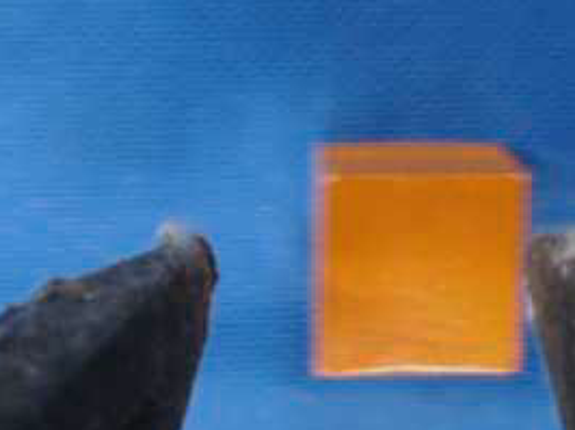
**Question:** How far away does the block at pixel (x=416, y=258) sit from the point where this was shot? (in inches)
**Answer:** 6.7

**Question:** How far away does the point at (x=463, y=260) sit from the point where this was shot? (in inches)
**Answer:** 6.7

**Question:** The point at (x=295, y=24) — depth? (in inches)
**Answer:** 7.3

**Question:** What depth would a depth sensor at the camera report for the point at (x=411, y=301)? (in inches)
**Answer:** 6.8

